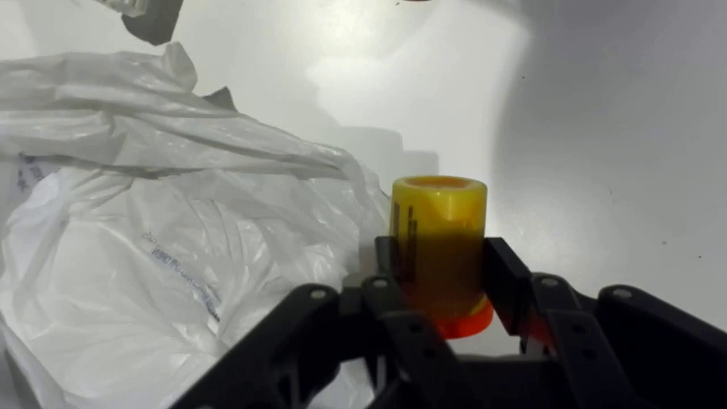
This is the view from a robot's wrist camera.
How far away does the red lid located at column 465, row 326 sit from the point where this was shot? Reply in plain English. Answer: The red lid located at column 465, row 326 sits about 15.6 cm away.
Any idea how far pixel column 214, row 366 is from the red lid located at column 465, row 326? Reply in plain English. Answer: 9.6 cm or so.
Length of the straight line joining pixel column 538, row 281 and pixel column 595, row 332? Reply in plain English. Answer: approx 3.2 cm
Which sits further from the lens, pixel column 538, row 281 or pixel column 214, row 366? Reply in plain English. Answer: Pixel column 538, row 281 is farther.
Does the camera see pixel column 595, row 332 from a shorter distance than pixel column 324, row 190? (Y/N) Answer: Y
